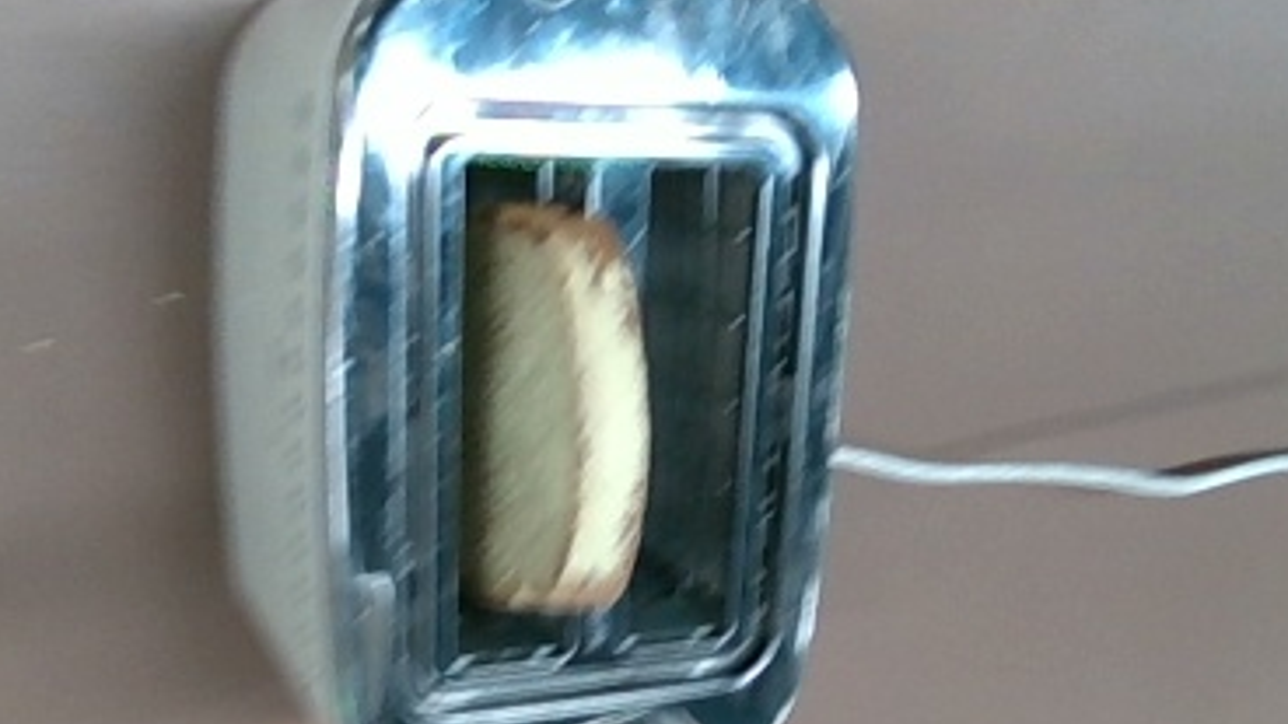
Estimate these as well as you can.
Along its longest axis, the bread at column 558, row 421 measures 10.4 cm.
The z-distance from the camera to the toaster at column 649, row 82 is 34.6 cm.
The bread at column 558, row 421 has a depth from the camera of 33.7 cm.
